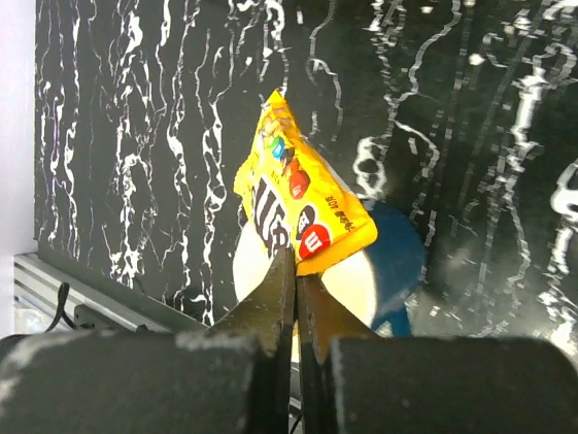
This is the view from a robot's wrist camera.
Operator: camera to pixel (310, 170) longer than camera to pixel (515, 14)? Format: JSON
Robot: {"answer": false}
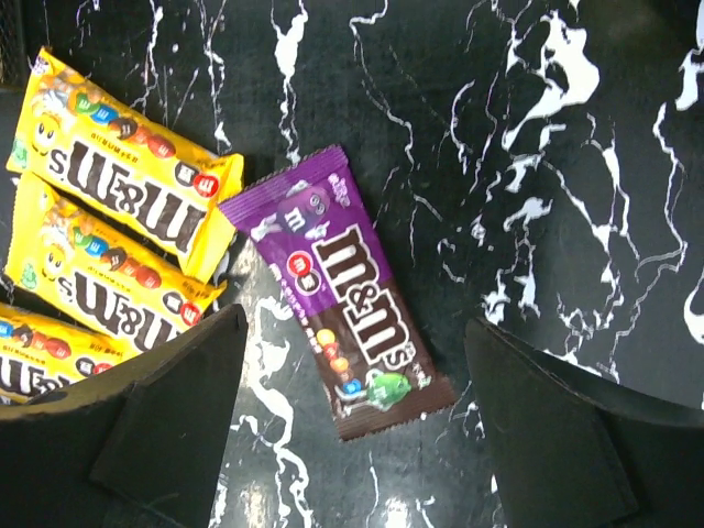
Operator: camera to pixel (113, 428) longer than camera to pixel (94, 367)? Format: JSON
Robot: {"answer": false}
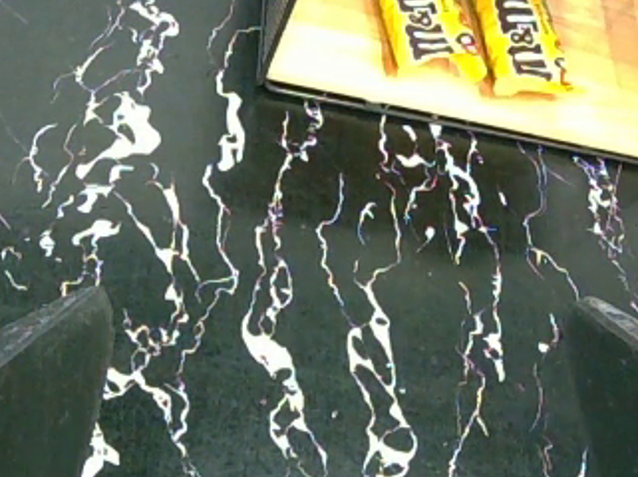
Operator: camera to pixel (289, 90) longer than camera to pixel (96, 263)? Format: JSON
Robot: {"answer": true}
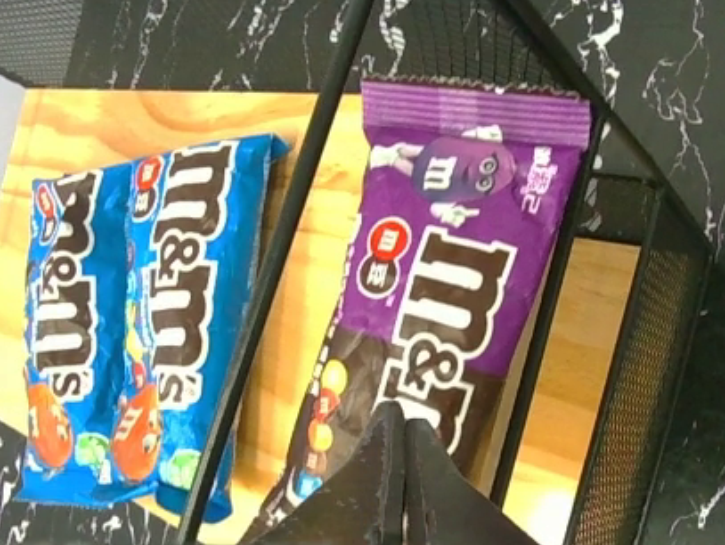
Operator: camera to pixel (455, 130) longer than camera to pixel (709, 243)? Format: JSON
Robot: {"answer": false}
